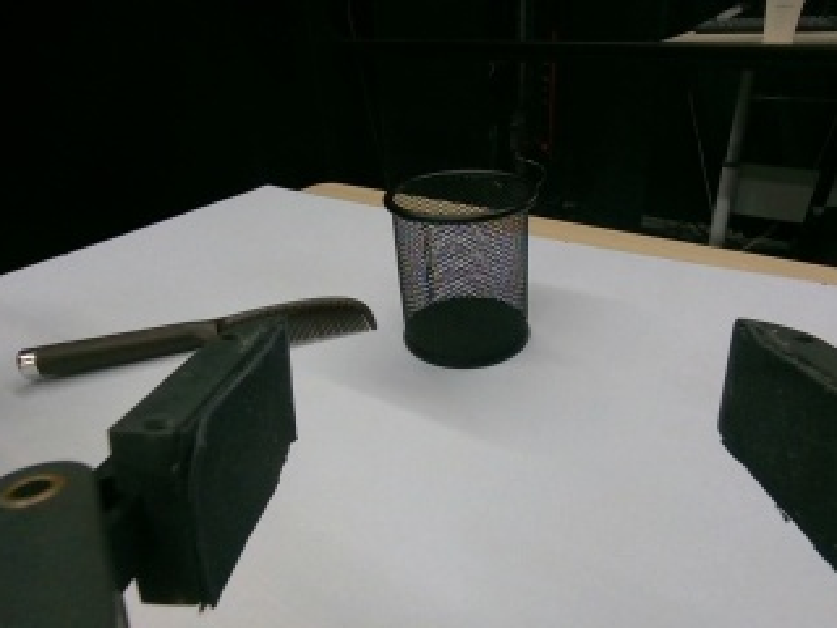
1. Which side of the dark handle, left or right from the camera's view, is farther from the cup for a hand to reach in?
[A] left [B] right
A
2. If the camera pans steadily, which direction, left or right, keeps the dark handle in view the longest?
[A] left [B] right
A
